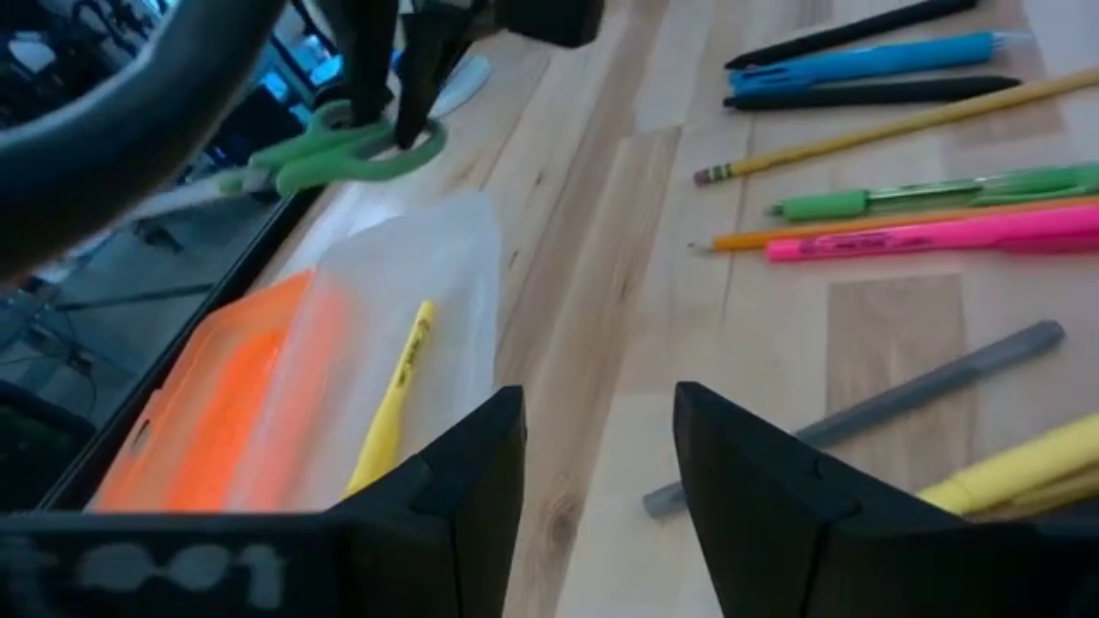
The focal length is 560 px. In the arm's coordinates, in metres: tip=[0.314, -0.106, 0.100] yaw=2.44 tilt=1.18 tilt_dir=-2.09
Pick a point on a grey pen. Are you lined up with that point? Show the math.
Grey pen: pixel (859, 418)
Going straight down, the gripper lands at: (721, 593)
Offset right in the picture ≈ 0.059 m
Offset up in the picture ≈ 0.048 m
Picture right, in the arm's axes = (cos(yaw), sin(yaw)) = (cos(2.44), sin(2.44)) = (-0.764, 0.645)
Picture up, in the arm's axes = (-sin(yaw), cos(yaw)) = (-0.645, -0.764)
Move = offset right × picture right + offset up × picture up = 0.059 × (-0.764, 0.645) + 0.048 × (-0.645, -0.764) = (-0.076, 0.001) m
Goal = tip + move = (0.314, -0.106) + (-0.076, 0.001) = (0.238, -0.105) m
Distance to move = √((-0.076)² + 0.001²) = 0.076 m
Lined up (within 0.02 m)? 0.076 ≥ 0.02, so no
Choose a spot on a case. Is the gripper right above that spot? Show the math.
Case: pixel (359, 371)
Going straight down, the gripper lands at: (721, 593)
Offset right in the picture ≈ -0.189 m
Offset up in the picture ≈ 0.152 m
Picture right, in the arm's axes = (cos(yaw), sin(yaw)) = (cos(2.44), sin(2.44)) = (-0.764, 0.645)
Picture up, in the arm's axes = (-sin(yaw), cos(yaw)) = (-0.645, -0.764)
Move = offset right × picture right + offset up × picture up = -0.189 × (-0.764, 0.645) + 0.152 × (-0.645, -0.764) = (0.046, -0.238) m
Goal = tip + move = (0.314, -0.106) + (0.046, -0.238) = (0.360, -0.344) m
Distance to move = √(0.046² + (-0.238)²) = 0.242 m
Lined up (within 0.02 m)? 0.242 ≥ 0.02, so no
